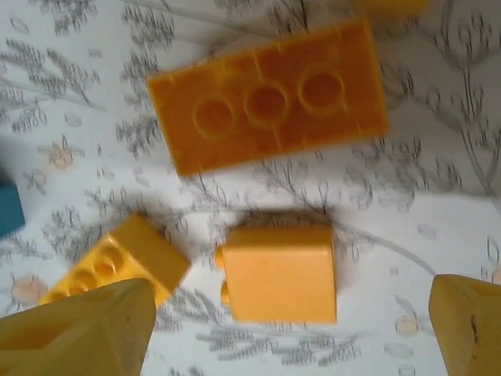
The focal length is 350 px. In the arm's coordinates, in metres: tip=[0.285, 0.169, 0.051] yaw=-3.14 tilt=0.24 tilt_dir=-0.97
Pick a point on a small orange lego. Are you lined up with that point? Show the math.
Small orange lego: at (278, 272)
Spot straight below the gripper: (301, 245)
Error right in the image ≈ -0.008 m
Error up in the image ≈ -0.010 m
Image right, in the arm's axes = (cos(yaw), sin(yaw)) = (cos(-3.14), sin(-3.14)) = (-1.000, -0.002)
Image up, in the arm's axes = (-sin(yaw), cos(yaw)) = (0.002, -1.000)
Move = error right × image right + error up × image up = -0.008 × (-1.000, -0.002) + (-0.010) × (0.002, -1.000) = (0.008, 0.010) m
New position = tip + move = (0.285, 0.169) + (0.008, 0.010) = (0.293, 0.179) m
Length of the move = √(0.008² + 0.010²) = 0.013 m
Lined up (within 0.02 m)? 0.013 < 0.02, so yes
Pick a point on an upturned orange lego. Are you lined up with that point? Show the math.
Upturned orange lego: at (267, 95)
Spot straight below the gripper: (301, 245)
Error right in the image ≈ -0.009 m
Error up in the image ≈ 0.050 m
Image right, in the arm's axes = (cos(yaw), sin(yaw)) = (cos(-3.14), sin(-3.14)) = (-1.000, -0.002)
Image up, in the arm's axes = (-sin(yaw), cos(yaw)) = (0.002, -1.000)
Move = error right × image right + error up × image up = -0.009 × (-1.000, -0.002) + 0.050 × (0.002, -1.000) = (0.009, -0.050) m
New position = tip + move = (0.285, 0.169) + (0.009, -0.050) = (0.294, 0.119) m
Length of the move = √(0.009² + (-0.050)²) = 0.051 m
Lined up (within 0.02 m)? 0.051 ≥ 0.02, so no
